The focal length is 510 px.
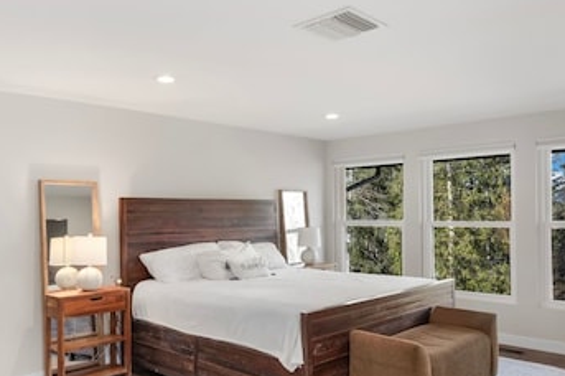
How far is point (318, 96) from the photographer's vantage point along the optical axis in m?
4.40

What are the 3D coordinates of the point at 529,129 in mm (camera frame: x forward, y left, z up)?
(5305, -2477, 579)

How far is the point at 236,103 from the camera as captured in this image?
4.57 m

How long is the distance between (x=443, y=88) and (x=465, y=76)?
34 centimetres

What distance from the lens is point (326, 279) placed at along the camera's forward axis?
458cm

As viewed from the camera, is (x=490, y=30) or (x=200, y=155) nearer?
(x=490, y=30)

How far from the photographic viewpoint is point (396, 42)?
9.98 feet

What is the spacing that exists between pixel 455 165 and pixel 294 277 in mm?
2452

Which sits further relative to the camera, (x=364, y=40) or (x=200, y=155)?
(x=200, y=155)

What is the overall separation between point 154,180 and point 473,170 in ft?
11.4

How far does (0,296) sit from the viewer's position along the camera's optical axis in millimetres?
3857

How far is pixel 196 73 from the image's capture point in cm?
359

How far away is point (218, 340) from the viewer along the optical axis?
142 inches

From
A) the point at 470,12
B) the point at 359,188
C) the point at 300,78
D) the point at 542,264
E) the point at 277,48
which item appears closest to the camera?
the point at 470,12

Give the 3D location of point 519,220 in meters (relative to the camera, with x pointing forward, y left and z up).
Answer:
(5.36, -2.42, -0.34)

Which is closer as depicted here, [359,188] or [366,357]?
[366,357]

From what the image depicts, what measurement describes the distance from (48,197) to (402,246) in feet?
13.3

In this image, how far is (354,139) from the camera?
22.3ft

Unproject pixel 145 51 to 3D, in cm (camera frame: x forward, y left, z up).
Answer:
(308, 83, 82)

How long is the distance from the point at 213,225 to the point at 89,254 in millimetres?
1572

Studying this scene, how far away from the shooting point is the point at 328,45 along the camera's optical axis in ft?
10.1

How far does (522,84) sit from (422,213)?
226 centimetres

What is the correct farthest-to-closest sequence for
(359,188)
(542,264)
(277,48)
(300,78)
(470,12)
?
(359,188), (542,264), (300,78), (277,48), (470,12)
